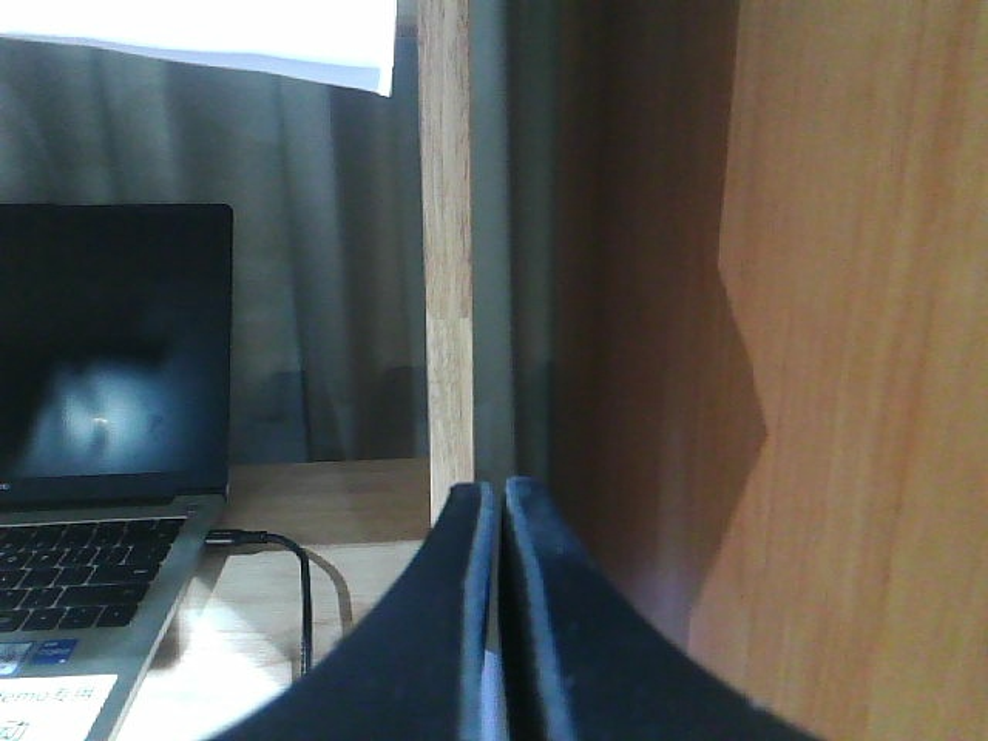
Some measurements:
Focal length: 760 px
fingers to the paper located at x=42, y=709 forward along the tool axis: 16.8 centimetres
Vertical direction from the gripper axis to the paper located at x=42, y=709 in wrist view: down
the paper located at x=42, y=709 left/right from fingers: left: 20.6 centimetres
